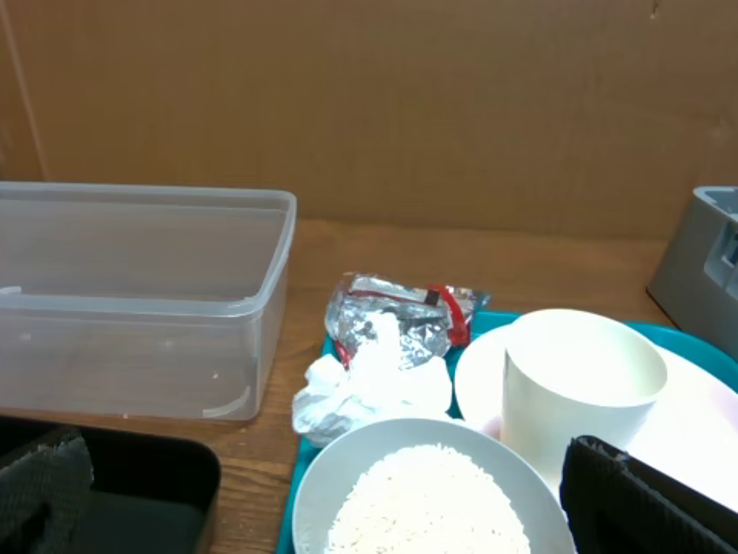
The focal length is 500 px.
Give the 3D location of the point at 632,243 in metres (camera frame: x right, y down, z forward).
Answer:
(0.308, -0.039, 0.611)

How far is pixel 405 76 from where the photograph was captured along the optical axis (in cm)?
55.0

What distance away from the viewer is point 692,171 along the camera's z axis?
1.920ft

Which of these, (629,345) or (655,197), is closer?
(629,345)

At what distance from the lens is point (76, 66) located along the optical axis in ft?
1.857

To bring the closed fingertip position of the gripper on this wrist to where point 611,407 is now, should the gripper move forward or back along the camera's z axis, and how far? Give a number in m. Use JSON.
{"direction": "forward", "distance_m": 0.135}

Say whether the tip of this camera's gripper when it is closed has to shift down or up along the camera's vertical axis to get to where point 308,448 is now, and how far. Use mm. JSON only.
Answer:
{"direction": "down", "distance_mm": 65}

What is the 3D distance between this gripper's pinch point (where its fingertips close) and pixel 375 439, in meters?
0.182

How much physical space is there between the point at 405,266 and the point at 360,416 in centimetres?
27.0

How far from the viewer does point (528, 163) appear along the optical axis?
1.931 feet

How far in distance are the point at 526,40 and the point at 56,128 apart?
0.567m

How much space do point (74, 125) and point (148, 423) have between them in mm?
463

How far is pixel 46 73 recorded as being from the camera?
1.875ft

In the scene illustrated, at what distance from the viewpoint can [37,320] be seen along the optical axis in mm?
266

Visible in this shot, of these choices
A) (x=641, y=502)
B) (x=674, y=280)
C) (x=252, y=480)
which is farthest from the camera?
(x=674, y=280)

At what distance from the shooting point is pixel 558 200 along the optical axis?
0.608 m

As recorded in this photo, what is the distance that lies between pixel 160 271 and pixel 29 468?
0.395 m

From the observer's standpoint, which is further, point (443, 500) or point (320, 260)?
point (320, 260)

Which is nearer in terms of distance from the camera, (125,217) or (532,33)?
(125,217)

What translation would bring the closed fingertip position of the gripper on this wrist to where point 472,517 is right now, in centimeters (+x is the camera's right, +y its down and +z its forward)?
(5.9, 8.4, 15.4)

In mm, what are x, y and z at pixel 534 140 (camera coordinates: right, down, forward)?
(184, -152, 576)

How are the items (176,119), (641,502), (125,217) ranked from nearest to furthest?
(641,502) → (125,217) → (176,119)

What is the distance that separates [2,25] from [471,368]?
64.9 cm

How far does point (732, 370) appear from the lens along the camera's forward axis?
0.379 m

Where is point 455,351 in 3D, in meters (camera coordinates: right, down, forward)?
(0.066, 0.057, 0.391)

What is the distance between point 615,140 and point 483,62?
0.172 metres

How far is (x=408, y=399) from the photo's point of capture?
1.013 ft
